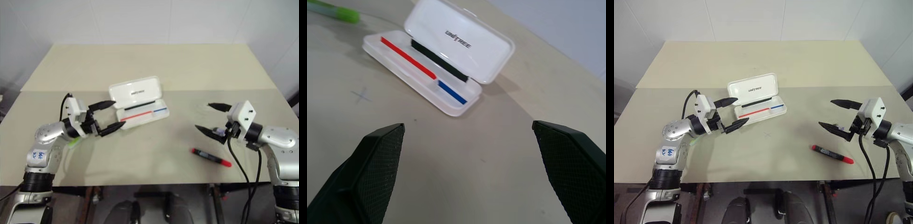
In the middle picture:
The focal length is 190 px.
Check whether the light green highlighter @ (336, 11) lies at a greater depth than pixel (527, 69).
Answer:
Nope
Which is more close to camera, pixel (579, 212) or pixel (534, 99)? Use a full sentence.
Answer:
Between pixel (579, 212) and pixel (534, 99), the lens is nearest to pixel (579, 212).
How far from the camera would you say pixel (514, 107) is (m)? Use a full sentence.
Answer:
From the lens, pixel (514, 107) is about 0.325 meters away.
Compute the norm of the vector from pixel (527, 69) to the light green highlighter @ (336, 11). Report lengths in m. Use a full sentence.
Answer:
The direct distance between pixel (527, 69) and the light green highlighter @ (336, 11) works out to 0.404 meters.
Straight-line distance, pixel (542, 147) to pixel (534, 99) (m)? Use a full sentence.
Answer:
The distance from pixel (542, 147) to pixel (534, 99) is 0.295 meters.
